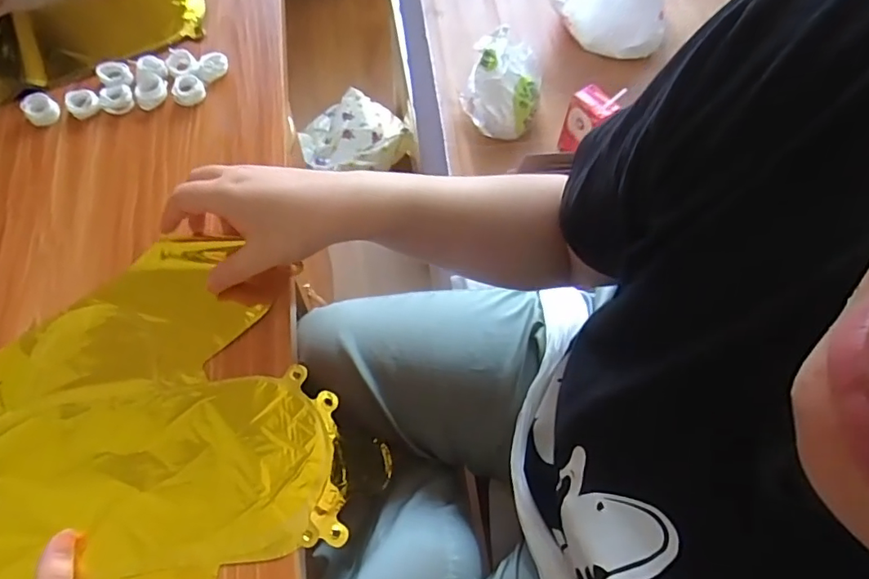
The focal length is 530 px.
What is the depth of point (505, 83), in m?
0.842
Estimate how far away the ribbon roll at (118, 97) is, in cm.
50.5
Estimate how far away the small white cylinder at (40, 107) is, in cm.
50.1
